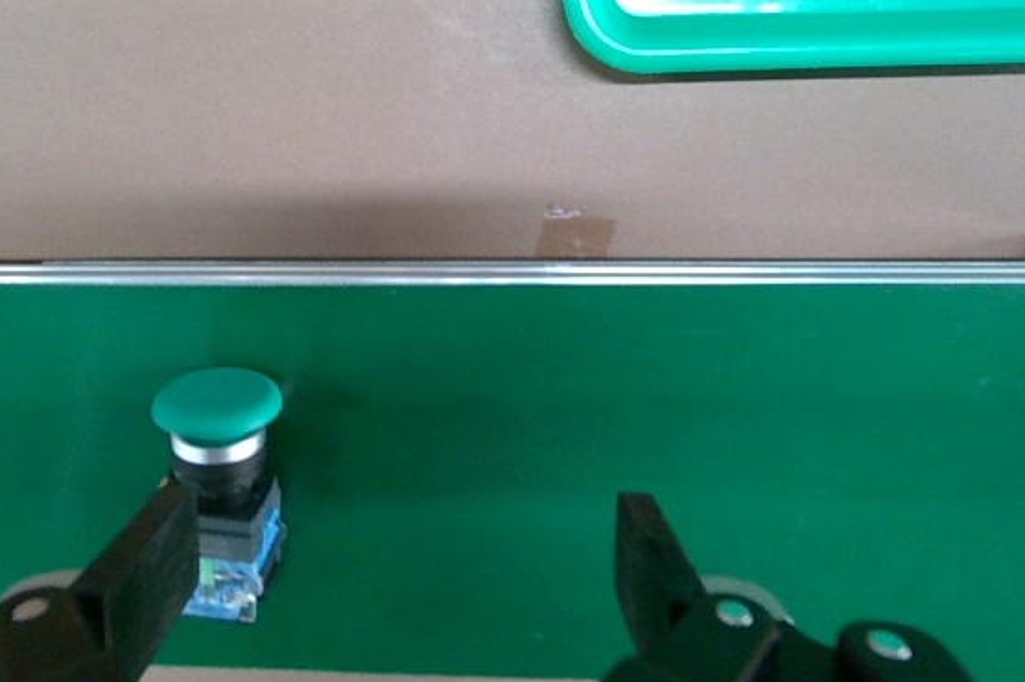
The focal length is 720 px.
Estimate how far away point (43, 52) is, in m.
0.291
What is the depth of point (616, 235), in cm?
29.6
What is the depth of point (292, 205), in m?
0.300
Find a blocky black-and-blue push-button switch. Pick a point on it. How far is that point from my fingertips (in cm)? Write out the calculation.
Where the fingertips would meet: pixel (413, 511), depth ≈ 16.4 cm
Blocky black-and-blue push-button switch: pixel (216, 413), depth ≈ 21.6 cm
Ahead = object depth - fingertip depth = 21.6 - 16.4 = 5.2 cm
Right of the fingertips ≈ -6.3 cm
Down from the fingertips ≈ -1.1 cm
Distance = √(ahead² + right² + down²) = √(5.2² + (-6.3)² + (-1.1)²) = 8.2 cm
